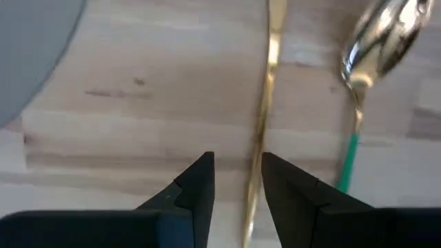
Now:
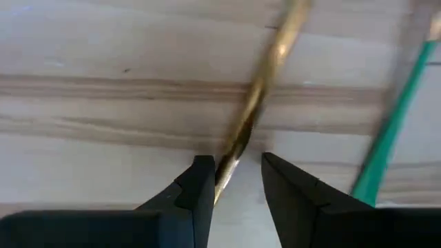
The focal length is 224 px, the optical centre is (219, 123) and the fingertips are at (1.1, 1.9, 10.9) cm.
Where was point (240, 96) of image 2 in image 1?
[246, 168]
